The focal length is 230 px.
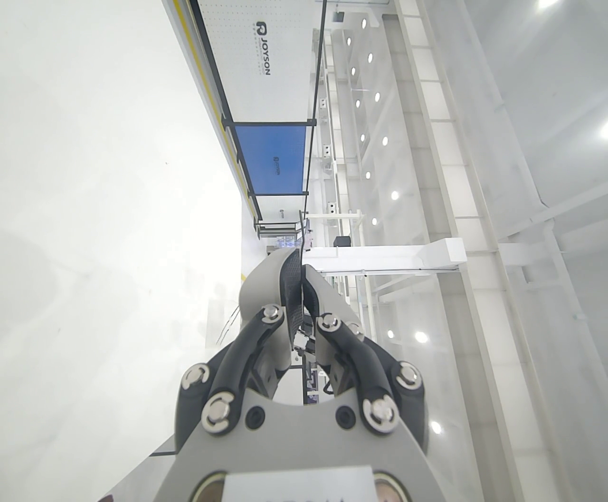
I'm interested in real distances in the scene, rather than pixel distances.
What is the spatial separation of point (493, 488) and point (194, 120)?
15.110 ft

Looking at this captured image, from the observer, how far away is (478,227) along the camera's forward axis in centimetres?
348.6

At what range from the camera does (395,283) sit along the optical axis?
15.818 ft

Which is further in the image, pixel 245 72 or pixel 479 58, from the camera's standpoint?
pixel 479 58

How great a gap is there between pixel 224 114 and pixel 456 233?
3.729 meters

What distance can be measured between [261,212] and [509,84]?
428.6 centimetres

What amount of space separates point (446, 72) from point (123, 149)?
6345mm

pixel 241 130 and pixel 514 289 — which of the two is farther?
pixel 514 289

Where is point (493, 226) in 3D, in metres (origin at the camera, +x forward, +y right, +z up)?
(3.474, 3.155, 0.651)

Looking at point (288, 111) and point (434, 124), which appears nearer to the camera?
point (288, 111)

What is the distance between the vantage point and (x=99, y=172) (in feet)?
0.624

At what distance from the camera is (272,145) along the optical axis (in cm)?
258.8

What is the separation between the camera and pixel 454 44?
3.931m

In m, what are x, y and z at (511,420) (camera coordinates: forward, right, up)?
(2.368, 2.431, -1.791)

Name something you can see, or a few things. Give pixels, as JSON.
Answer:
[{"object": "zip tie", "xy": [302, 236]}]

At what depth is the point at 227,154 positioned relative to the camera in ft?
8.247

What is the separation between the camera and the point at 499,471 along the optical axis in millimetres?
2503

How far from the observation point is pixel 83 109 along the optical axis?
0.173 meters
